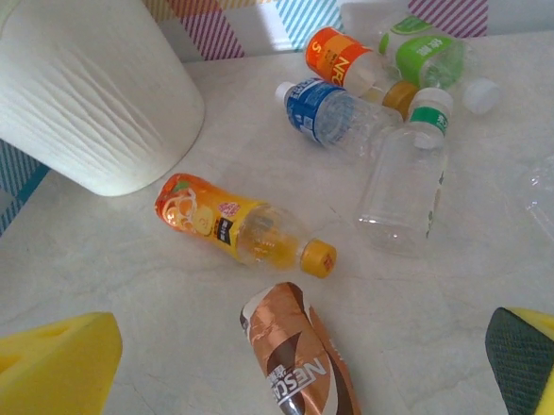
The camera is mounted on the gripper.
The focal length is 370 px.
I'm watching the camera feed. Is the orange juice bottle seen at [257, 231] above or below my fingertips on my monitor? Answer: The orange juice bottle seen at [257, 231] appears above the fingertips in the picture.
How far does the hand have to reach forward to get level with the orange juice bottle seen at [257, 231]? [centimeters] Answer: 21.9cm or so.
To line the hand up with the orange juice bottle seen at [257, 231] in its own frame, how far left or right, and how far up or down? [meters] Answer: The sideways and vertical offset from the gripper's axis to the orange juice bottle seen at [257, 231] is 0.039m to the left and 0.111m down.
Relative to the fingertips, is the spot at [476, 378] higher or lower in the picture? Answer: In the picture, the spot at [476, 378] appears lower than the fingertips.
